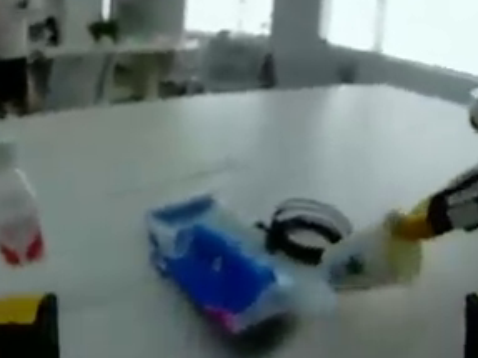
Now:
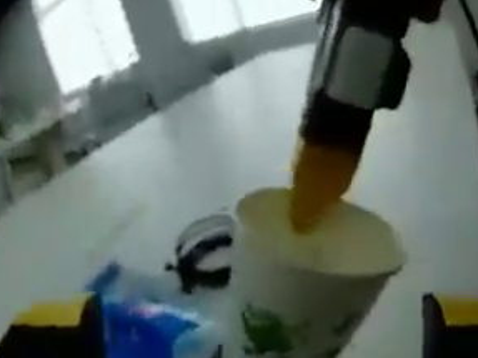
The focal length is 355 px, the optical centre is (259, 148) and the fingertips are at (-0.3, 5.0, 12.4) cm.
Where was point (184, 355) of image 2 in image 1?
[265, 301]
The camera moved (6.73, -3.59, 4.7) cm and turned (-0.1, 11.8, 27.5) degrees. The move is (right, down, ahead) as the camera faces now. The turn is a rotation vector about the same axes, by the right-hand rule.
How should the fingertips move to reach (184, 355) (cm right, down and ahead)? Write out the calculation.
Match in image 1: (265, 301)
Lens distortion: too large to triangulate
Depth ≈ 23.3 cm
Right of the camera ≈ -5.7 cm
Down from the camera ≈ 15.8 cm
Offset = (right, down, depth) − fingertips = (-5.7, 15.8, 23.3) − (-0.3, 5.0, 12.4) = (-5.4, 10.8, 10.9) cm
Between the fingers? no
